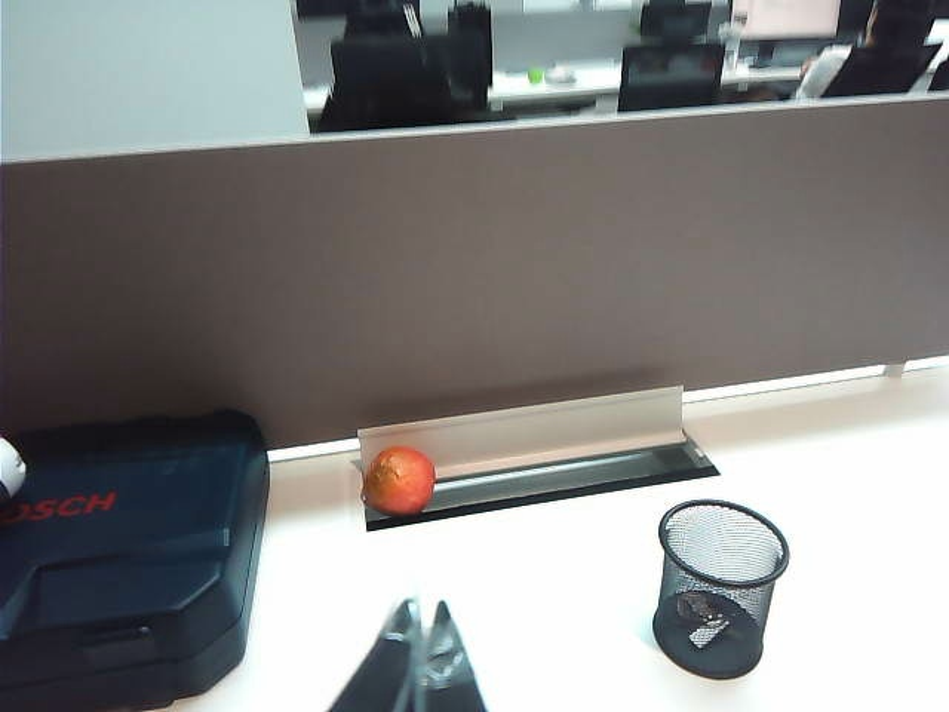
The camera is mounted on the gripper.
Tell me how long the basket is, end to end. -> 13.0 centimeters
What distance is the dark blue case from the camera at? -> 50.8 centimeters
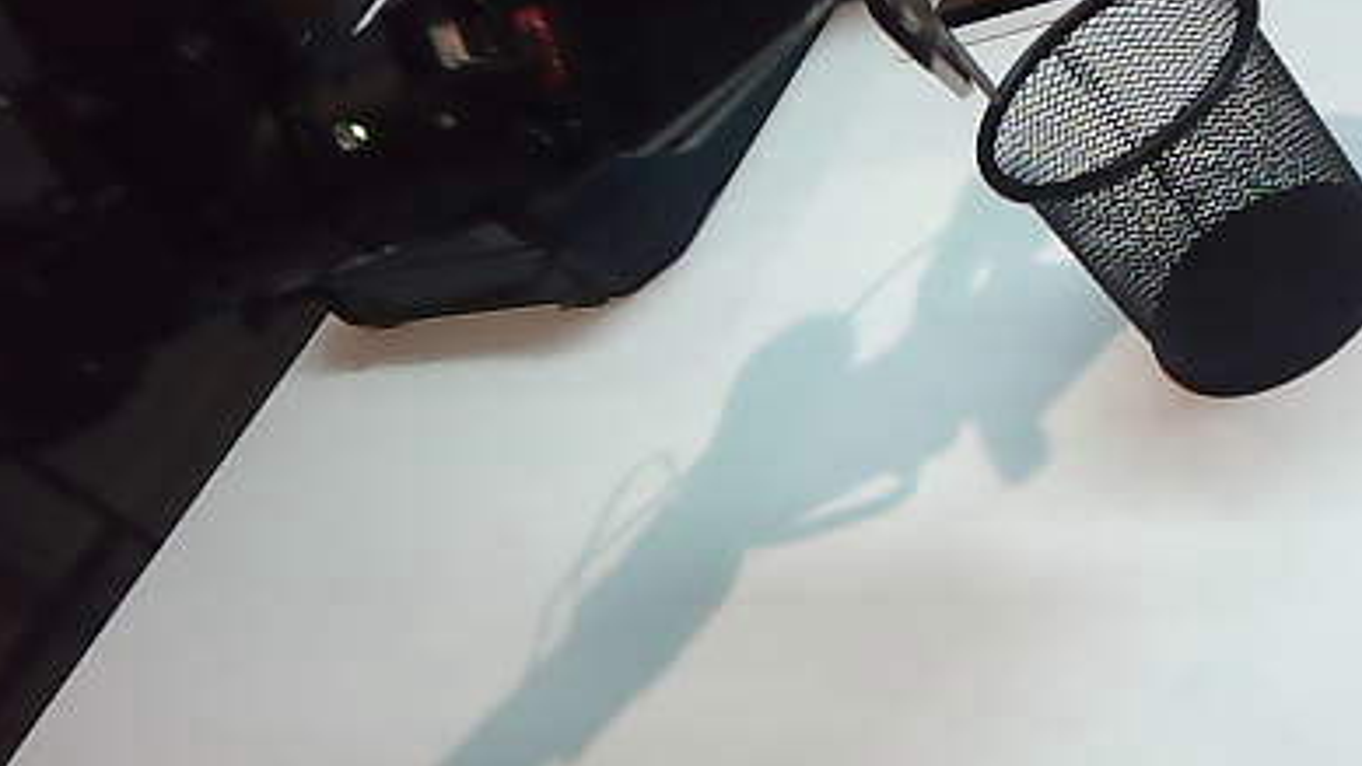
What distance is the basket from the camera at? -> 43.3 centimeters
